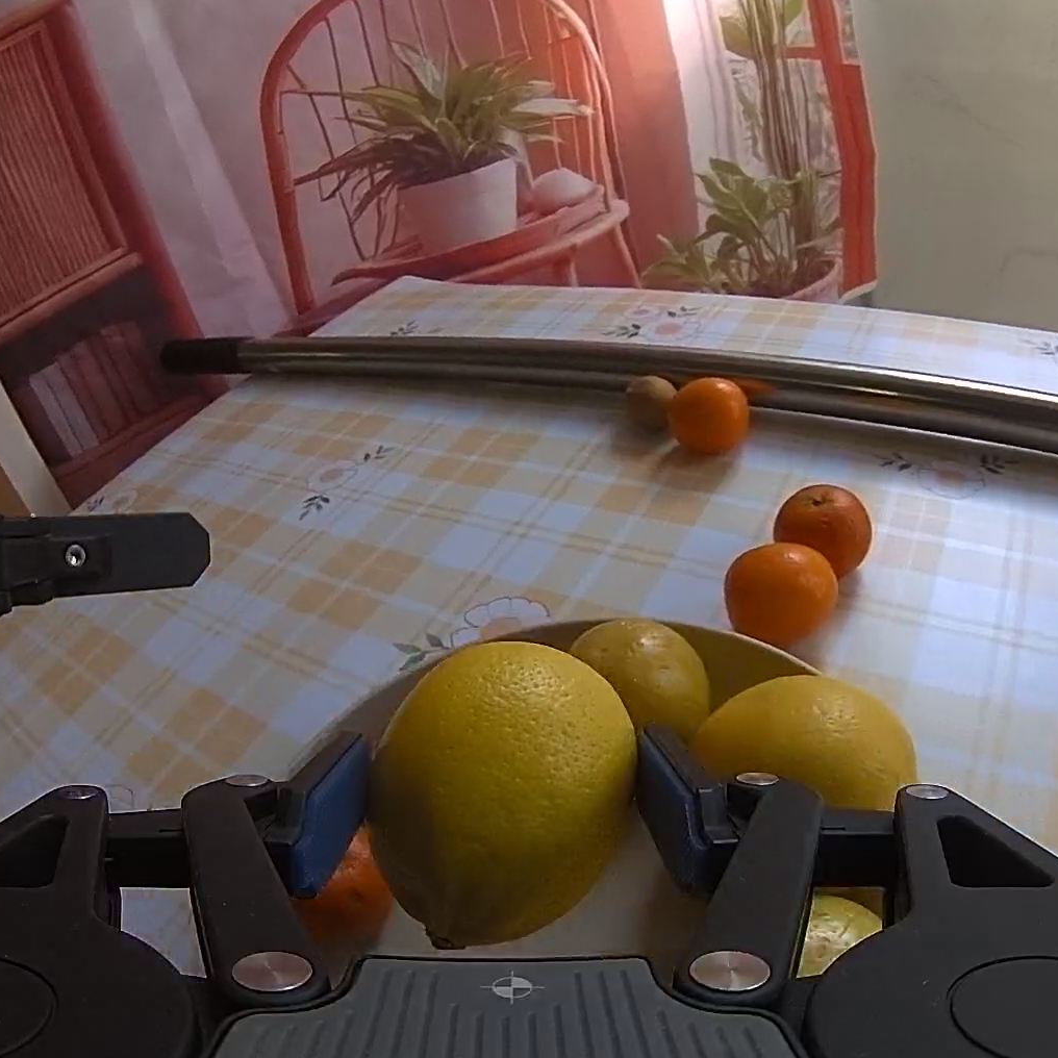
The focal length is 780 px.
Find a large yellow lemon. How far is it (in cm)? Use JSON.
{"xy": [501, 786], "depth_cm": 11.2}
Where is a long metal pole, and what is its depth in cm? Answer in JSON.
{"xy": [851, 391], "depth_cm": 33.9}
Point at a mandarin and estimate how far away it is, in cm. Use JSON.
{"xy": [353, 891], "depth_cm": 19.5}
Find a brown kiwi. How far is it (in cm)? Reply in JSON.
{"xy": [649, 401], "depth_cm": 37.4}
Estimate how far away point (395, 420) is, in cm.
46.4
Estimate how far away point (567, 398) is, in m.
0.43
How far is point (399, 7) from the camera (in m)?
0.65
